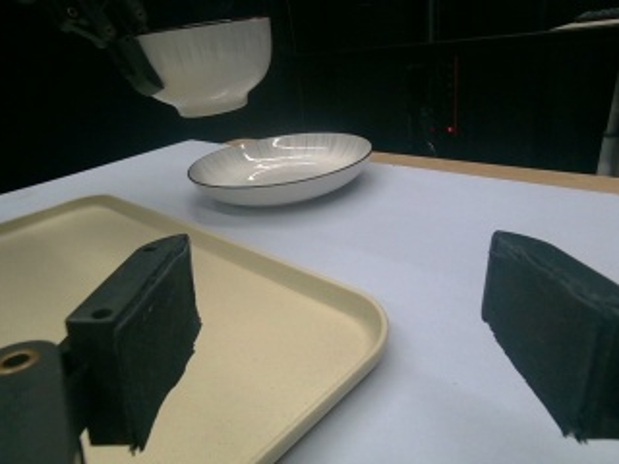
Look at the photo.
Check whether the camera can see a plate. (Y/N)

Y

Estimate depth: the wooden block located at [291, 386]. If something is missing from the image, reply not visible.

not visible

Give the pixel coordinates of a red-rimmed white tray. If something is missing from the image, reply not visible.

not visible

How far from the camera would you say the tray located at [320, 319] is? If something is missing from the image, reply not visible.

21.5 centimetres

